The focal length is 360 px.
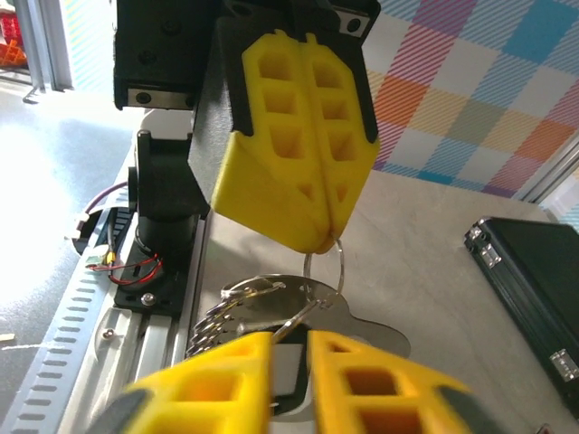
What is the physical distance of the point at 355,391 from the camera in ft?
0.240

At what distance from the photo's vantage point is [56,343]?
0.328m

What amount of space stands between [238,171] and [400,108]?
0.653 metres

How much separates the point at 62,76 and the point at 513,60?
77.9 centimetres

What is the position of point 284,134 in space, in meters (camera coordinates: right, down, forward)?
(0.000, -0.024, 0.101)

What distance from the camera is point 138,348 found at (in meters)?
0.348

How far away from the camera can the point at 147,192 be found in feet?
1.066

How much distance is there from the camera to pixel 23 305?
344 mm

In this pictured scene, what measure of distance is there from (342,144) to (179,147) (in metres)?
0.271

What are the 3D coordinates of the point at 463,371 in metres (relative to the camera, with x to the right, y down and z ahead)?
(0.217, 0.186, 0.429)

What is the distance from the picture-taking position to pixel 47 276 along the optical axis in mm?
370

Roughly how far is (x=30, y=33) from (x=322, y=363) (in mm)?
679

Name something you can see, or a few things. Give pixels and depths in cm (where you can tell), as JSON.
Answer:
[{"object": "keys", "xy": [262, 307]}, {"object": "slotted aluminium rail", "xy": [63, 362], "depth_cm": 31.9}, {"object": "keyring", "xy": [308, 268]}]

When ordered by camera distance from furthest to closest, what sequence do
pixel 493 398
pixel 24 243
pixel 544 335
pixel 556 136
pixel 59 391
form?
pixel 556 136 > pixel 544 335 > pixel 493 398 > pixel 24 243 > pixel 59 391

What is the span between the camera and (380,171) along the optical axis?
2.314ft

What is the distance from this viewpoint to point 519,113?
69.7cm

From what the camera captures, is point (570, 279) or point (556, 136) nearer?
point (570, 279)

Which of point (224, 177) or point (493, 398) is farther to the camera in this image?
point (493, 398)
